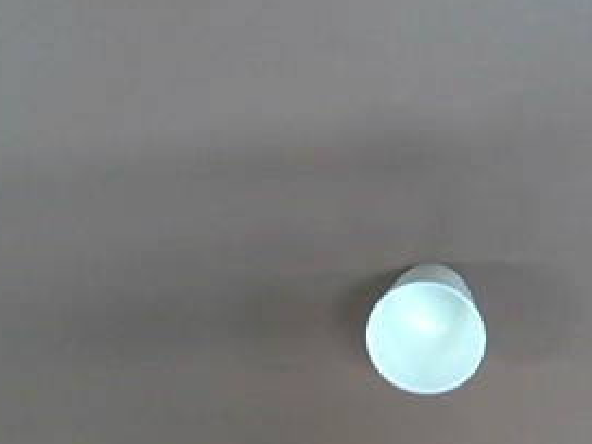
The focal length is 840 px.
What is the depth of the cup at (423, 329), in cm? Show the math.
True size ≈ 7.9 cm
Endpoints: (388, 293), (470, 376)
Size in the image = √((470 - 388)² + (376 - 293)²) = 117 px
Depth = focal length · true size / size in the image = 840 · 7.9 / 117 = 56.7 cm
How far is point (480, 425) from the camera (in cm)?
64.1
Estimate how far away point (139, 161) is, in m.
0.60
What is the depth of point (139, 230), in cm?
61.4
